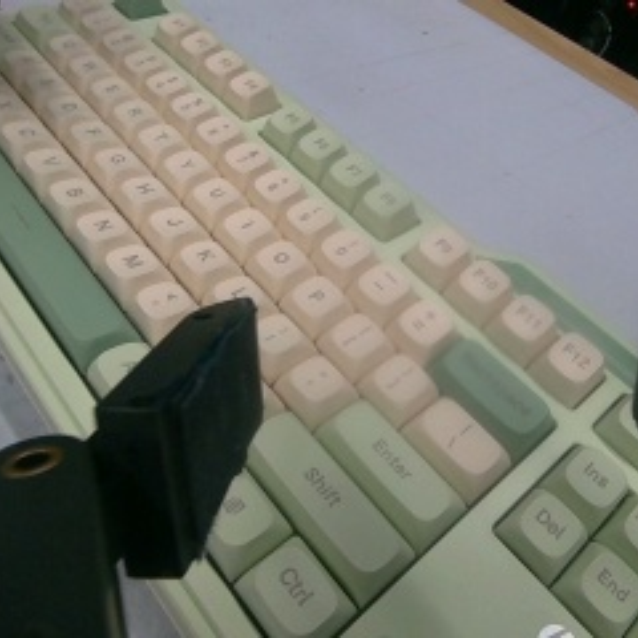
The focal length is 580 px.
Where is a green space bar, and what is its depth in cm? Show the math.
Pixel: (70, 299)
Endpoints: (2, 259), (51, 222)
Size in pixels = √((51 - 2)² + (259 - 222)²) = 61 px
Real size ≈ 1.7 cm
Depth = focal length · real size / size in pixels = 580 · 1.7 / 61 = 16.2 cm
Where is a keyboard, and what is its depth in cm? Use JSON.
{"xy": [455, 503], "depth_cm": 14.7}
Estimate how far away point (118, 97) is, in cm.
22.5
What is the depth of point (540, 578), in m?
0.14
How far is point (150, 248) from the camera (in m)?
0.19
